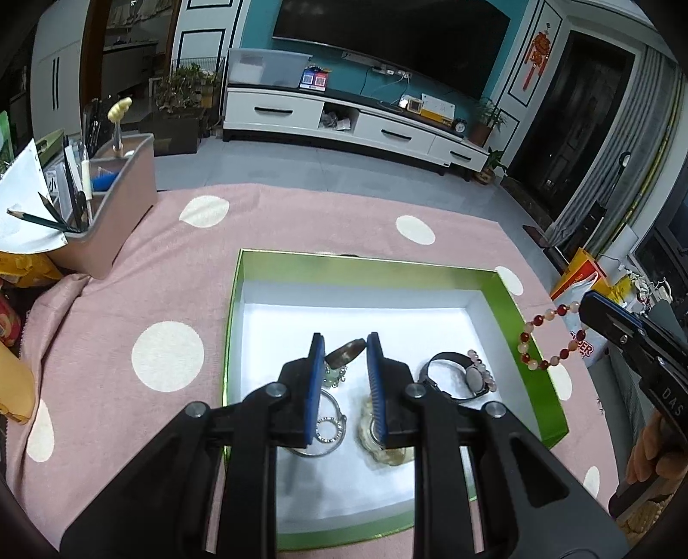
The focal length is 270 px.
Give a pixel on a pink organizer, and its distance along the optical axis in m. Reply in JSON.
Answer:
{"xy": [125, 202], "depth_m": 0.223}

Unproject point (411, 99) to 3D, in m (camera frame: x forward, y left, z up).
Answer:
(1.650, -0.508, 1.312)

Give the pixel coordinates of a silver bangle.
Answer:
(331, 413)

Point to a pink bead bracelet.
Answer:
(484,370)

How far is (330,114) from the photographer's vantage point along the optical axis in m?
1.50

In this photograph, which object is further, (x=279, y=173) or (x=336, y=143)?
(x=336, y=143)

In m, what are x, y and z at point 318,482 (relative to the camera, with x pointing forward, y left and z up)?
(0.152, 0.019, -0.158)

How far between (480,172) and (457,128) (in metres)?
0.55

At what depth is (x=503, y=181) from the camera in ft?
7.89

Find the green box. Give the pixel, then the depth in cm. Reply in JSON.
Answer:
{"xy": [514, 310], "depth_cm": 24.2}

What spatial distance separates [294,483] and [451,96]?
2381mm

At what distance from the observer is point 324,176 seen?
1404 millimetres

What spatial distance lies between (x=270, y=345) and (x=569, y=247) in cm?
234.0

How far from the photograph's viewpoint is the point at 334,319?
10.20 inches

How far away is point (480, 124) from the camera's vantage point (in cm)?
180.5

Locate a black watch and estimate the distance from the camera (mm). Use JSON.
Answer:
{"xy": [458, 372], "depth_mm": 251}

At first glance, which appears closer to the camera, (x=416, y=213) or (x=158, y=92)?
(x=416, y=213)

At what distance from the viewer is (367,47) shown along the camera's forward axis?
1295 mm

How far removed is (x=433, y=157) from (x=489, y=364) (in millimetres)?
1892

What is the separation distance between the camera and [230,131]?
1.39m

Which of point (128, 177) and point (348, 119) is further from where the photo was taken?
point (348, 119)

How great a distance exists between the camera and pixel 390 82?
5.131ft
